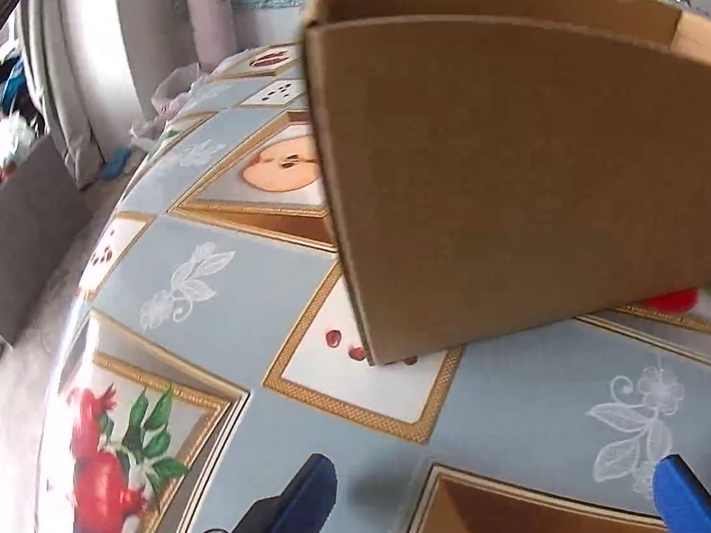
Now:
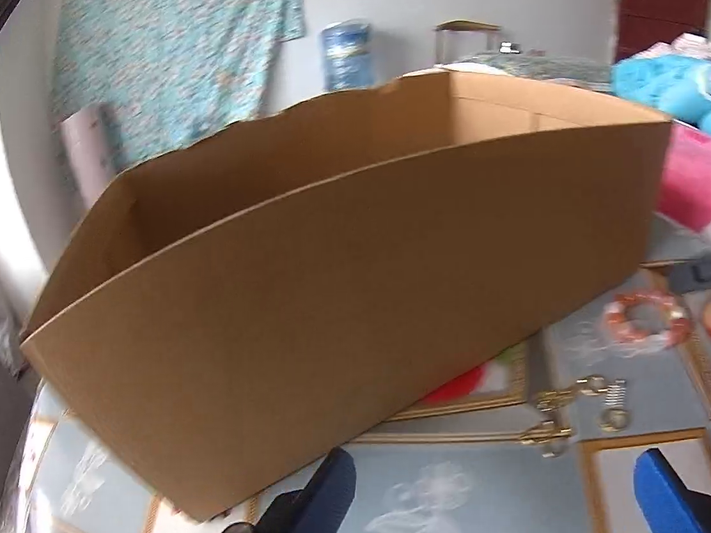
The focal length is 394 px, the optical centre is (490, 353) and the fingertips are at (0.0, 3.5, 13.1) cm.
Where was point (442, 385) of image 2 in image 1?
[662, 294]
